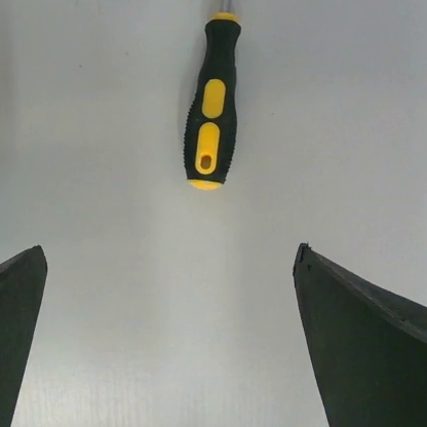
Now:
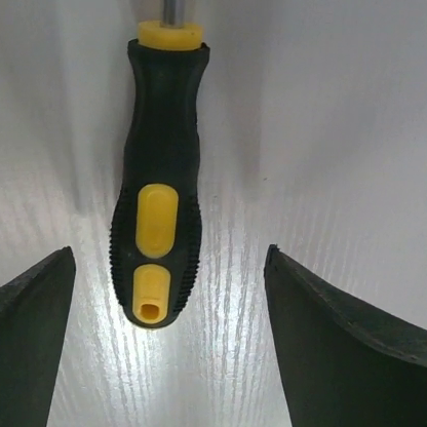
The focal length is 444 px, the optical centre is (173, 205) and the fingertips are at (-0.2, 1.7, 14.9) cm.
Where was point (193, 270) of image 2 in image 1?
[232, 138]
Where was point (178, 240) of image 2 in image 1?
[224, 111]
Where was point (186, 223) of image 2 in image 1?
[229, 103]
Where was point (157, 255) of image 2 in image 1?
[213, 116]
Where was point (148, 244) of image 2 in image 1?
[208, 111]
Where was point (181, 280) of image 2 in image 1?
[226, 139]
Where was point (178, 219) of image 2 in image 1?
[225, 100]
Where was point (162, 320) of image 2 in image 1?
[213, 173]
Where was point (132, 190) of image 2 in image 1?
[201, 87]
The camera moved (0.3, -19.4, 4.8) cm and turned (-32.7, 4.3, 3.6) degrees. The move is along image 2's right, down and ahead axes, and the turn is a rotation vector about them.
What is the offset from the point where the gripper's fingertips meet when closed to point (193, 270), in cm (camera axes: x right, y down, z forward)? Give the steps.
Match in image 1: (232, 138)
Lens distortion: small
Without the rotation = (232, 138) rotated by (32.7, -4.3, -3.6) degrees = (195, -187)
Parallax in y = -187 - 270 = -457 px
Pixels from centre = -187 - 205 = -392 px
Depth = (focal length * move down - pixels from centre * move ahead) / parallax = (444 * (-19.4) - (-392) * 4.8) / (-457) = (-8613.6 - (-1881.6)) / (-457) = -6732 / (-457) = 14.7 cm
Right of the camera = (x - centre x) * depth / focal length = (193 - 173) * 14.7 / 444 = 0.7 cm
Down from the camera = (y - centre y) * depth / focal length = (270 - 205) * 14.7 / 444 = 2.2 cm
Offset = (right, down, depth) - fingertips = (0.7, 2.2, 14.7) - (-0.2, 1.7, 14.9) = (0.9, 0.5, -0.2) cm
Between the fingers? yes
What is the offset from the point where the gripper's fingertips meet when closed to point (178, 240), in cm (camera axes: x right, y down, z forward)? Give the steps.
Match in image 1: (224, 111)
Lens distortion: small
Without the rotation = (224, 111) rotated by (32.7, -4.3, -3.6) degrees = (184, -235)
Parallax in y = -235 - 240 = -475 px
Pixels from centre = -235 - 205 = -440 px
Depth = (focal length * move down - pixels from centre * move ahead) / parallax = (444 * (-19.4) - (-440) * 4.8) / (-475) = (-8613.6 - (-2112)) / (-475) = -6501.6 / (-475) = 13.7 cm
Right of the camera = (x - centre x) * depth / focal length = (178 - 173) * 13.7 / 444 = 0.2 cm
Down from the camera = (y - centre y) * depth / focal length = (240 - 205) * 13.7 / 444 = 1.1 cm
Offset = (right, down, depth) - fingertips = (0.2, 1.1, 13.7) - (-0.2, 1.7, 14.9) = (0.4, -0.6, -1.2) cm
Between the fingers? maybe
